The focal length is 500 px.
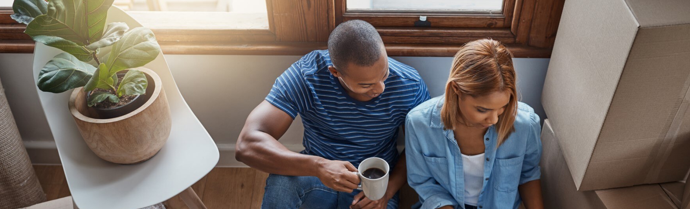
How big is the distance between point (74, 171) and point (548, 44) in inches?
54.8

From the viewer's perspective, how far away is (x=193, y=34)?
1.61 m

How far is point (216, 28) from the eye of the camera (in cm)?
160

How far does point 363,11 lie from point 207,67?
57 cm

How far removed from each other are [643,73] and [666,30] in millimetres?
109

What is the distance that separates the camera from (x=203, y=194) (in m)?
1.90

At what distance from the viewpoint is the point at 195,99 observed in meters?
1.81

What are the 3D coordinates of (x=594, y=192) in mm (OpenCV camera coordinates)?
(662, 233, 1307)

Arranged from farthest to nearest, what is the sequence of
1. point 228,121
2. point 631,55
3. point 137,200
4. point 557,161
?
point 228,121
point 557,161
point 137,200
point 631,55

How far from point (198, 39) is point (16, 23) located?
58cm

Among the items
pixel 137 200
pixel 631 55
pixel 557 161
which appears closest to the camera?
pixel 631 55

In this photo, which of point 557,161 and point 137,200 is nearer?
point 137,200

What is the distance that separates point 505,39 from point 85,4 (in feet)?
3.88

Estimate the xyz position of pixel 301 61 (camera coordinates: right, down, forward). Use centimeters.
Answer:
(-13, -13, 146)

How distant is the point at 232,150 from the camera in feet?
6.47

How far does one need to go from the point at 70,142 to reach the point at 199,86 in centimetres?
54

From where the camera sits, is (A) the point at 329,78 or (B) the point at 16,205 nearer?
(A) the point at 329,78

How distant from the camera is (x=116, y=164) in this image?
1299 millimetres

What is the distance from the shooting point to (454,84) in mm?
1234

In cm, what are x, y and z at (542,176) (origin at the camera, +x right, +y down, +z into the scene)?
(66, 24, 165)

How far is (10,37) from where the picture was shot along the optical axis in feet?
5.35

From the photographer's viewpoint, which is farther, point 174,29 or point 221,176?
point 221,176

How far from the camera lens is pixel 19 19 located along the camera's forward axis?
1111 mm
